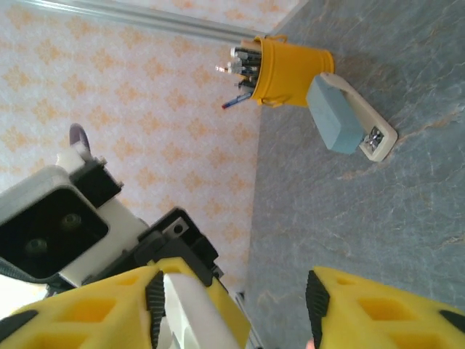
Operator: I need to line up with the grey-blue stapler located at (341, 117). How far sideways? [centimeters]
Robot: 11.3 cm to the right
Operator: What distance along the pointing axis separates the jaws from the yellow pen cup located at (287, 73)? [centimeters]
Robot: 35.9 cm
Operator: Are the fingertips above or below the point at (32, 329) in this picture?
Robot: above
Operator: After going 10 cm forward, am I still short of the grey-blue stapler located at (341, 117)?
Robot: yes
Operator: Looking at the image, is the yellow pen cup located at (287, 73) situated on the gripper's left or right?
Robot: right
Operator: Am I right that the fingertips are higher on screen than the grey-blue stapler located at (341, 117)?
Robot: no
